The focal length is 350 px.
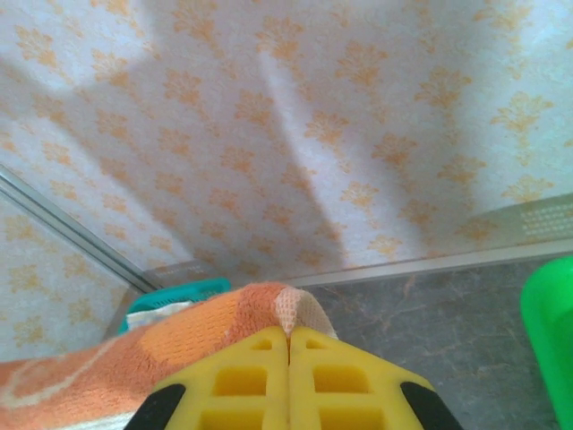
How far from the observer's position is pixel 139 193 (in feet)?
2.010

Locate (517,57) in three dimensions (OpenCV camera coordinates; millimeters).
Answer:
(228, -155, 349)

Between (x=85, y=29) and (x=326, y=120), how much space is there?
304 millimetres

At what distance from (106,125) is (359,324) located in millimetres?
492

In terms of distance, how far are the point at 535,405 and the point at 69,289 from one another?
785 millimetres

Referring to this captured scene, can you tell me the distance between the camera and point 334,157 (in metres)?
0.481

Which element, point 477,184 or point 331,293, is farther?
point 331,293

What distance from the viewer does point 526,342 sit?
435 millimetres

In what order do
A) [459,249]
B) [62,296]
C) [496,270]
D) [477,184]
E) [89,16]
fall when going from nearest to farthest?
[89,16] < [477,184] < [496,270] < [459,249] < [62,296]

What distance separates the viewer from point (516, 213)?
49.6 centimetres

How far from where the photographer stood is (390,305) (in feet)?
1.829

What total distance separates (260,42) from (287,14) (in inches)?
1.70

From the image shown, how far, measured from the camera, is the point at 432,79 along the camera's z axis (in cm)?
38.0

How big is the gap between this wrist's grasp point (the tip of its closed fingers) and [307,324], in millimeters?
7

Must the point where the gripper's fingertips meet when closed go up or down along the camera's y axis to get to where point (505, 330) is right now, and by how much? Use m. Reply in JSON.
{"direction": "down", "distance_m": 0.120}

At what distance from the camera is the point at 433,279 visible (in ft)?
1.808

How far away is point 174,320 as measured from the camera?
112 millimetres

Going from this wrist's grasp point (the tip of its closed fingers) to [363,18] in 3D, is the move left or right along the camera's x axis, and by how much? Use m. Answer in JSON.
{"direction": "right", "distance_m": 0.072}

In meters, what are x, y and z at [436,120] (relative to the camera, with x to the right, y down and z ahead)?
(0.174, -0.109, 0.414)

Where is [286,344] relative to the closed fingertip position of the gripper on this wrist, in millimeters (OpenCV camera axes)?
(-1, -5, -13)

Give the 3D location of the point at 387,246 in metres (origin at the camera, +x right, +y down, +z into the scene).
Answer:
(0.166, 0.059, 0.599)

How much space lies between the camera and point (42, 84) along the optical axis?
0.475m

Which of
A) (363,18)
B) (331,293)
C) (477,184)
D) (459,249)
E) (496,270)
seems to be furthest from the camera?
(331,293)

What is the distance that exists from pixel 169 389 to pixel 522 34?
1.371 feet

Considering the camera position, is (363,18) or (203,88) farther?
(203,88)

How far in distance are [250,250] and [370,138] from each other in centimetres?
33.7

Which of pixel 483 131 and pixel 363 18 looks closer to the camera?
pixel 363 18
